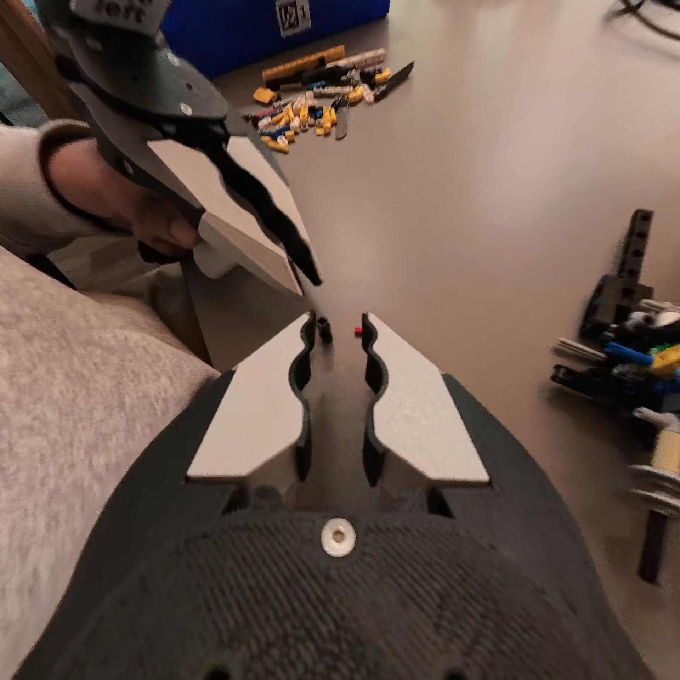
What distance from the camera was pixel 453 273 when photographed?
0.202 metres

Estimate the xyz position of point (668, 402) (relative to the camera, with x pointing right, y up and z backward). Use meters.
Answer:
(0.138, -0.026, -0.120)

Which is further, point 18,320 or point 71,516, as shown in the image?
point 18,320

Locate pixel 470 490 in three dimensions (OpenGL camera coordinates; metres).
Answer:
(0.028, -0.032, -0.061)

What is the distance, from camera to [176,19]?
307 mm

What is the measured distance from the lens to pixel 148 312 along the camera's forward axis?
211 mm

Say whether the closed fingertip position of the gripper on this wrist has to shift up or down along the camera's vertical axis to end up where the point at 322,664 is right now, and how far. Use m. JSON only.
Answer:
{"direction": "down", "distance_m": 0.057}

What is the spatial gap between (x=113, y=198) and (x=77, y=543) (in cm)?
18.1

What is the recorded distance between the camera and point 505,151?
0.816 ft

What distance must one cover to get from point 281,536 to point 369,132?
0.334 metres

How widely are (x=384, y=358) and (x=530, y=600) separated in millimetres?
67

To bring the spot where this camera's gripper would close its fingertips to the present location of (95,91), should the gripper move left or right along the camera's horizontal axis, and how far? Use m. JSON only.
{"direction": "left", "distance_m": 0.112}

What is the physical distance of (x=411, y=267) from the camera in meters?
0.209

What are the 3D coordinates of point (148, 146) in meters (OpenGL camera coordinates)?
(-0.091, 0.091, -0.135)

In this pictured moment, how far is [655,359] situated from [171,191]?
231mm

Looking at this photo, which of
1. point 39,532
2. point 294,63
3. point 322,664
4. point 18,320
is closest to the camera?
point 322,664

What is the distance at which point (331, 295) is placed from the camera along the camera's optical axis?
0.206 meters

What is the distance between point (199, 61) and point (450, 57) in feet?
0.971

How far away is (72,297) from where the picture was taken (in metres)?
0.166

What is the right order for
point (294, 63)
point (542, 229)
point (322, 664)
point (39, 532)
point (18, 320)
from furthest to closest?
point (294, 63)
point (542, 229)
point (18, 320)
point (39, 532)
point (322, 664)

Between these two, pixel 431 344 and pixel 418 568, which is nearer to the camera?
pixel 418 568

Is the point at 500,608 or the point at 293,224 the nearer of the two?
the point at 500,608

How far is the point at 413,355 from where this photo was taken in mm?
102

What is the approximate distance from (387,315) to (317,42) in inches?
16.46

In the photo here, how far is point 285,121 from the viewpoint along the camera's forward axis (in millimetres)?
296

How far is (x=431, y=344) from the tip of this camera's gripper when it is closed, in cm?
6.8

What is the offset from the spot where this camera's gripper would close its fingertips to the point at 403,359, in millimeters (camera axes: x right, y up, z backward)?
(22, -21, 53)
